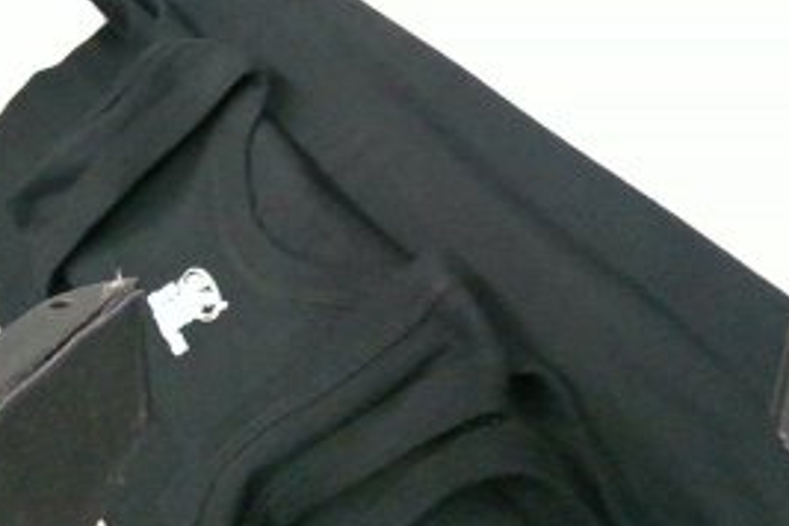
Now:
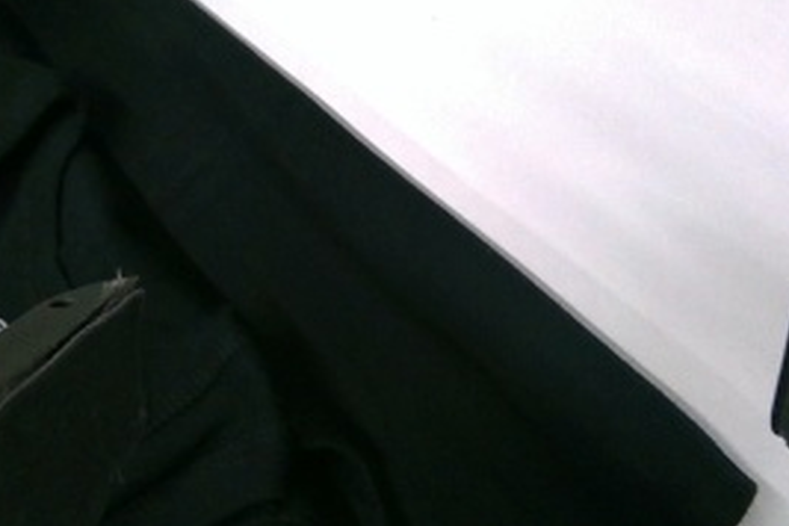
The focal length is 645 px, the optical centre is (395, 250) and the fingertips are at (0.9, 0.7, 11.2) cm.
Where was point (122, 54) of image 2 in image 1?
[286, 38]
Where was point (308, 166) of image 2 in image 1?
[478, 135]
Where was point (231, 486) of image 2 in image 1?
[454, 402]
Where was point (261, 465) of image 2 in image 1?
[482, 383]
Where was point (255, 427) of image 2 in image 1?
[472, 351]
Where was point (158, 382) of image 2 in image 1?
[374, 315]
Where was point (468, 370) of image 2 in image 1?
[649, 309]
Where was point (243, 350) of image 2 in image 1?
[454, 286]
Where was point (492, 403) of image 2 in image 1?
[673, 337]
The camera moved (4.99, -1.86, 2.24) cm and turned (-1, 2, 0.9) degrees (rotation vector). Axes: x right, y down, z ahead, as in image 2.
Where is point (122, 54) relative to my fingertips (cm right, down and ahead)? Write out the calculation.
Same point in image 1: (286, 38)
Lens distortion: small
Corrected for the turn = (286, 38) rotated by (1, -2, -0.9) degrees = (259, 26)
Parallax in x = 259 - 122 = 137 px
Pixels from centre = 259 - 395 = -136 px
Depth = (focal length * move right - pixels from centre * move ahead) / parallax = (645 * 4.99 - (-136) * 2.24) / 137 = (3218.55 - (-304.64)) / 137 = 3523.19 / 137 = 25.7 cm
Right of the camera = (x - centre x) * depth / focal length = (122 - 395) * 25.7 / 645 = -10.9 cm
Down from the camera = (y - centre y) * depth / focal length = (54 - 250) * 25.7 / 645 = -7.8 cm
From the fingertips = (right, down, depth) - fingertips = (-10.9, -7.8, 25.7) - (0.9, 0.7, 11.2) = (-11.8, -8.5, 14.5) cm
Would closing now pinch that exact spot? no
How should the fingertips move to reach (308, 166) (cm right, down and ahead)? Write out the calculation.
Same point in image 1: (478, 135)
Lens distortion: small
Corrected for the turn = (478, 135) rotated by (1, -2, -0.9) degrees = (454, 123)
Parallax in x = 454 - 308 = 146 px
Pixels from centre = 454 - 395 = 59 px
Depth = (focal length * move right - pixels from centre * move ahead) / parallax = (645 * 4.99 - 59 * 2.24) / 146 = (3218.55 - 132.16) / 146 = 3086.39 / 146 = 21.1 cm
Right of the camera = (x - centre x) * depth / focal length = (308 - 395) * 21.1 / 645 = -2.8 cm
Down from the camera = (y - centre y) * depth / focal length = (166 - 250) * 21.1 / 645 = -2.7 cm
From the fingertips = (right, down, depth) - fingertips = (-2.8, -2.7, 21.1) - (0.9, 0.7, 11.2) = (-3.7, -3.4, 9.9) cm
Would closing now pinch that exact spot? no
